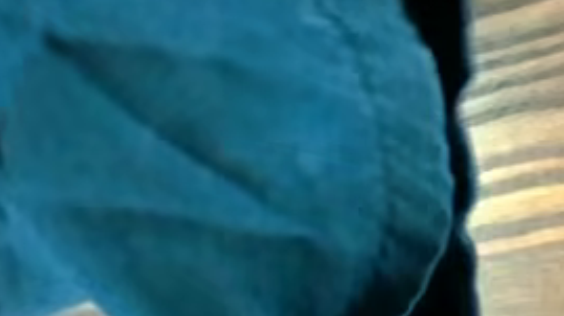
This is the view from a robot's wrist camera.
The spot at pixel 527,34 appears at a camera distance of 5.6 in.
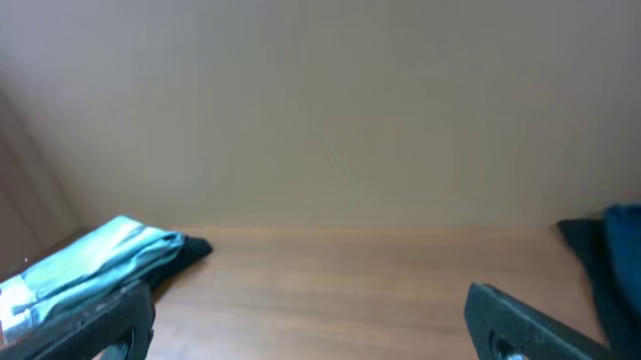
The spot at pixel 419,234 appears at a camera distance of 23.6 in.
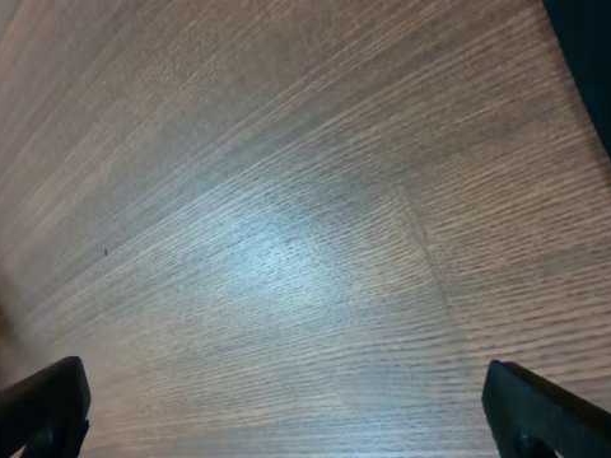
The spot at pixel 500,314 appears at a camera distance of 7.0 in.
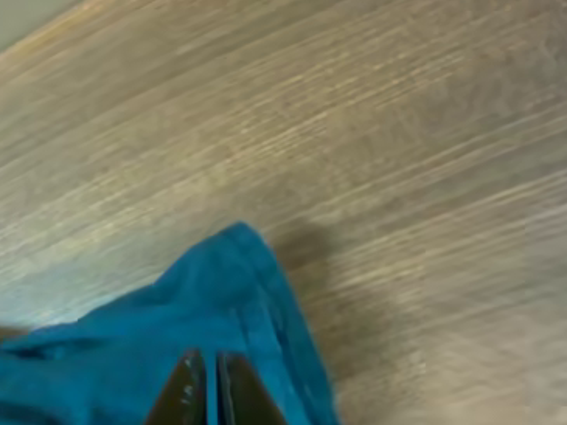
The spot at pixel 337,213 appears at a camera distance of 9.3 in.
